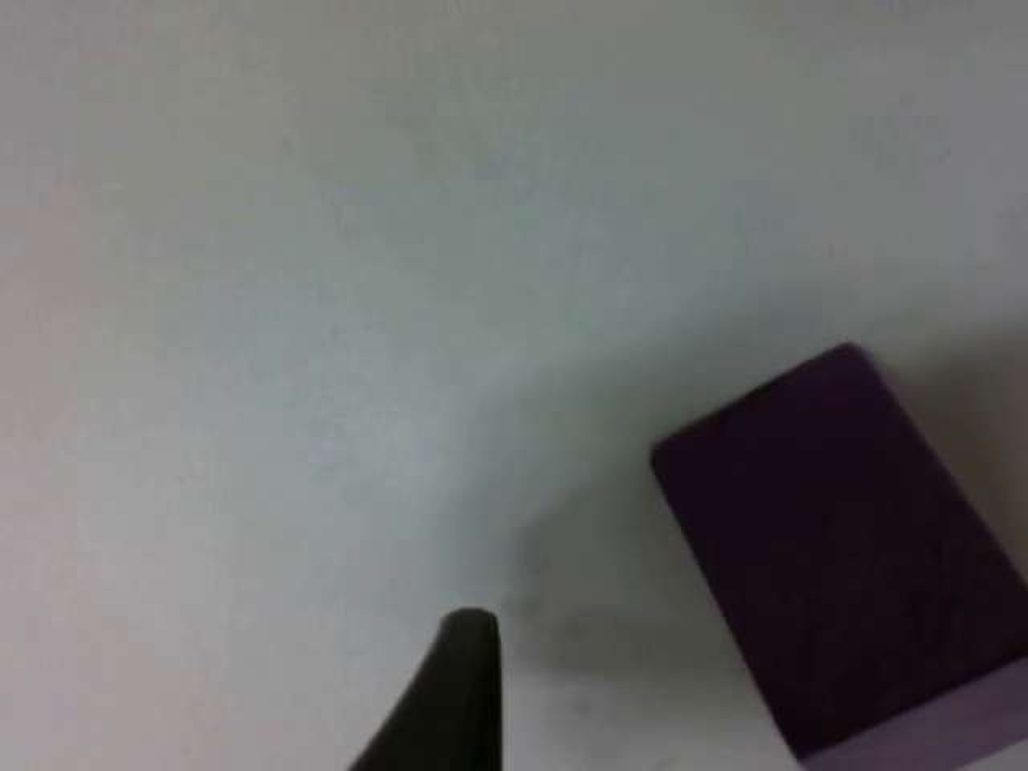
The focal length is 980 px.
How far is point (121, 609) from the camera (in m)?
0.140
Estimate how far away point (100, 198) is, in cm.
12.7
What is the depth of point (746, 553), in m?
0.116
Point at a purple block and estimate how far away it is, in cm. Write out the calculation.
Position in the image: (872, 601)
Endpoints: (735, 640), (978, 519)
Size in pixels = √((978 - 735)² + (640 - 519)²) = 271 px
Actual size ≈ 2.9 cm
Distance from the camera = focal length · actual size / size in pixels = 980 · 2.9 / 271 = 10.5 cm
